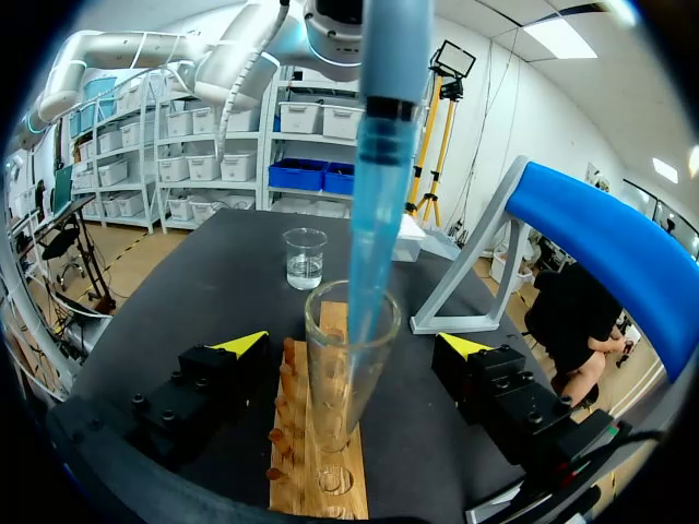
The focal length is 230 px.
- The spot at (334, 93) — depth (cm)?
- Around 159.9 centimetres.
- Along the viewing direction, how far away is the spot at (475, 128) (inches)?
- I'd estimate 75.6 inches.
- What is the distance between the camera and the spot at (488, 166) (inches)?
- That's 84.5 inches.
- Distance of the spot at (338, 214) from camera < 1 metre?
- no
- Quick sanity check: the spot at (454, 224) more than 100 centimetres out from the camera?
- yes
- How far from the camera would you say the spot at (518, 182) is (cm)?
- Its depth is about 20.4 centimetres.
